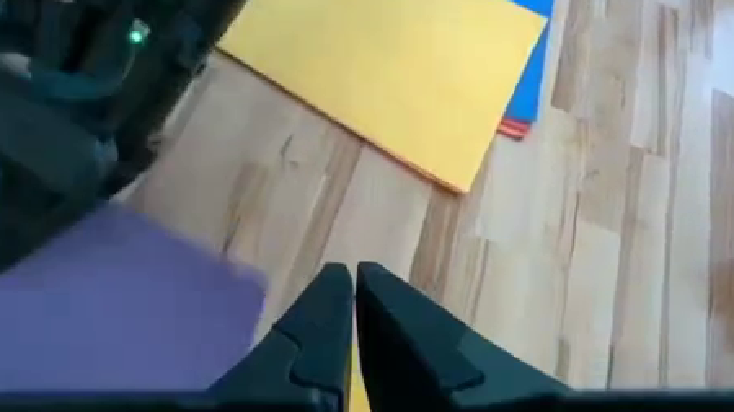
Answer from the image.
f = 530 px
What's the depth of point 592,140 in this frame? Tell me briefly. From where the picture was taken, point 592,140 is about 21.1in away.
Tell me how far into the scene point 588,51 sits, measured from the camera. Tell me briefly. The estimated depth of point 588,51 from the camera is 22.9in.
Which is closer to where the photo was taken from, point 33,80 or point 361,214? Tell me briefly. Of point 33,80 and point 361,214, nearest the camera position is point 33,80.
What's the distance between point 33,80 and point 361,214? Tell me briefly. The segment joining point 33,80 and point 361,214 has a length of 10.9in.
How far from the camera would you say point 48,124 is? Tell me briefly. From the viewpoint of this photo, point 48,124 is 7.2in away.
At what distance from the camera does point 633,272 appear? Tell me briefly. Point 633,272 has a depth from the camera of 19.3in.
